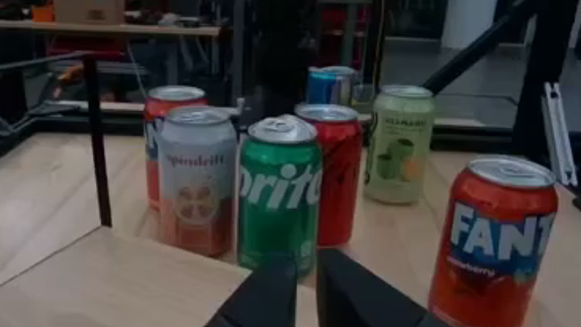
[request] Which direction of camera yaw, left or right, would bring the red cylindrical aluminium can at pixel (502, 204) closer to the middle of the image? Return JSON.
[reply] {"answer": "right"}
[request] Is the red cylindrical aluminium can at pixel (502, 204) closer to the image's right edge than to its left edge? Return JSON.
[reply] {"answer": "yes"}
